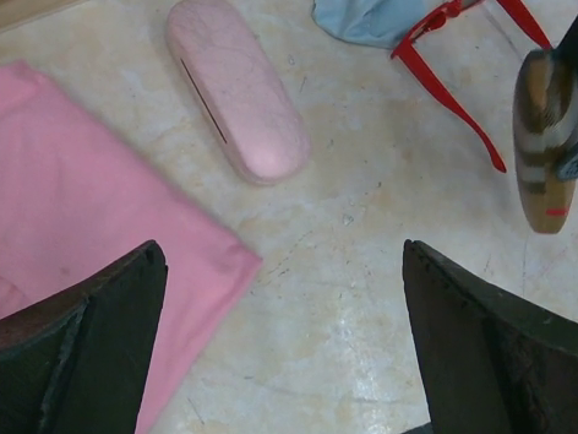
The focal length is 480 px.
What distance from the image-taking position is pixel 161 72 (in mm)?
373

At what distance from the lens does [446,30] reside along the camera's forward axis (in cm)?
46.3

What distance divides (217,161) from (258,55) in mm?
88

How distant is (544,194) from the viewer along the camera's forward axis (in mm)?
288

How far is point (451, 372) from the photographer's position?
4.26 inches

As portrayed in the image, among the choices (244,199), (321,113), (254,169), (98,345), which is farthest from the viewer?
(321,113)

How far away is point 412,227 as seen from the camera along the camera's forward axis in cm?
40.3

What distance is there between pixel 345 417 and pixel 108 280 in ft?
0.949

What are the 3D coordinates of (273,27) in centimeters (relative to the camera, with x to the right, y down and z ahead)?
(-1.3, -16.6, 41.0)

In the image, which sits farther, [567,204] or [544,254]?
[544,254]

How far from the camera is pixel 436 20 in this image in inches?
17.17

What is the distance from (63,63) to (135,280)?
11.84 inches

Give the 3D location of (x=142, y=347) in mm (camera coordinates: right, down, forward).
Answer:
(-38, 34, 126)

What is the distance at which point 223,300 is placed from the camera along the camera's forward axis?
0.328 metres

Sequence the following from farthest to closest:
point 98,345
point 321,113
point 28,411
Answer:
point 321,113 > point 98,345 > point 28,411

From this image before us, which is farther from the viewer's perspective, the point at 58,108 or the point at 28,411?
the point at 58,108

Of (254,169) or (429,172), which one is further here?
(429,172)

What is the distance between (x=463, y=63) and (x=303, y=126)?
7.87 inches

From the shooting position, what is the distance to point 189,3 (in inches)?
14.00

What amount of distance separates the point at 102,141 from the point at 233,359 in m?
0.177

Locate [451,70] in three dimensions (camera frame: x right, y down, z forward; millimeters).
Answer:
(155, -140, 452)

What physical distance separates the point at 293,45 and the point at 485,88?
19.4 cm

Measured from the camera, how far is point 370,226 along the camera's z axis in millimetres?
393
